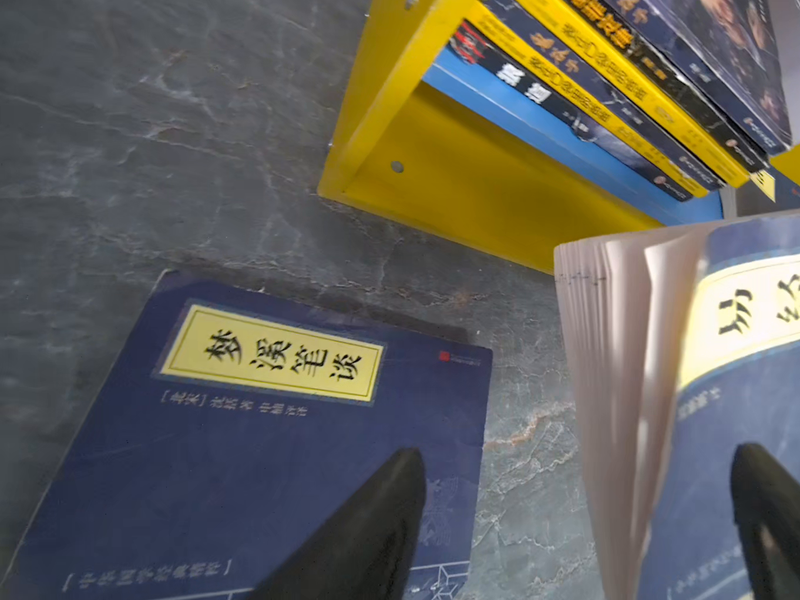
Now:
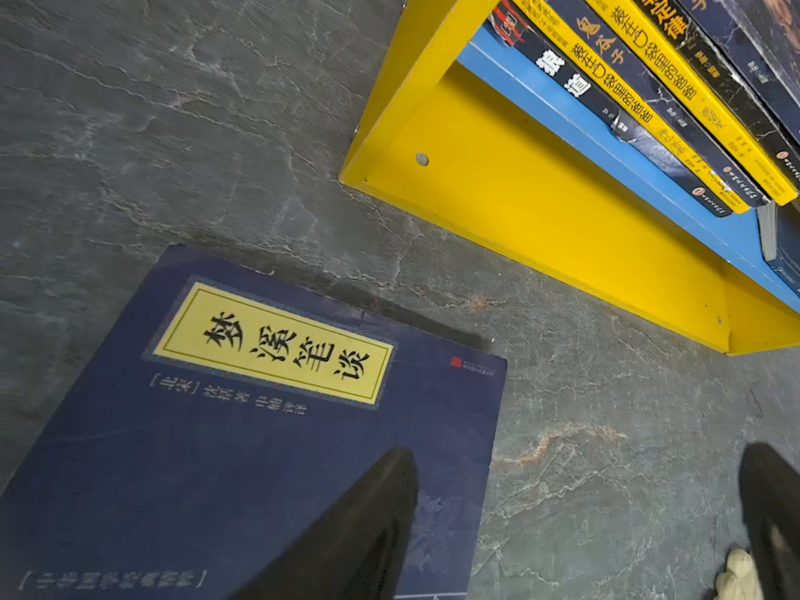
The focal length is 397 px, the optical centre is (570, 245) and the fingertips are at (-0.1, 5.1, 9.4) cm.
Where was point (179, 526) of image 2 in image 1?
[202, 523]
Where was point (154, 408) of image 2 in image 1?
[167, 421]
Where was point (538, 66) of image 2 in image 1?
[499, 78]
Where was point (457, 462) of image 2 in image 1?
[452, 446]
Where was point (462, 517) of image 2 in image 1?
[460, 495]
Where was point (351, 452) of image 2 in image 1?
[352, 445]
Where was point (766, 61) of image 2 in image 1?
[706, 63]
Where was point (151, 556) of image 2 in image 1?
[179, 551]
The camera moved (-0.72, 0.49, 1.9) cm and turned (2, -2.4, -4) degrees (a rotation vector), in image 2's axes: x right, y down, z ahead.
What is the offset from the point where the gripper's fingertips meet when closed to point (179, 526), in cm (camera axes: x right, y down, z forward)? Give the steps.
In image 1: (202, 523)
Lens distortion: small
Corrected for the turn = (202, 523) rotated by (-2, 2.4, 4) degrees = (205, 507)
Parallax in x = 205 - 179 = 26 px
Pixels from centre = 205 - 570 = -365 px
Depth = (focal length · move right - pixels from centre · move ahead) / parallax = (397 · (-0.72) - (-365) · 1.9) / 26 = (-285.84 - (-693.5)) / 26 = 407.66 / 26 = 15.7 cm
Right of the camera ≈ -15.6 cm
Down from the camera ≈ 10.4 cm
From the fingertips = (right, down, depth) - fingertips = (-15.6, 10.4, 15.7) - (-0.1, 5.1, 9.4) = (-15.5, 5.3, 6.3) cm
Between the fingers? no
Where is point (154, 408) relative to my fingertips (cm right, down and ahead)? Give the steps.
In image 1: (167, 421)
Lens distortion: small
Corrected for the turn = (167, 421) rotated by (-2, 2.4, 4) degrees = (183, 403)
Parallax in x = 183 - 154 = 29 px
Pixels from centre = 183 - 570 = -387 px
Depth = (focal length · move right - pixels from centre · move ahead) / parallax = (397 · (-0.72) - (-387) · 1.9) / 29 = (-285.84 - (-735.3)) / 29 = 449.46 / 29 = 15.5 cm
Right of the camera ≈ -16.4 cm
Down from the camera ≈ 6.0 cm
From the fingertips = (right, down, depth) - fingertips = (-16.4, 6.0, 15.5) - (-0.1, 5.1, 9.4) = (-16.3, 0.9, 6.1) cm
Between the fingers? no
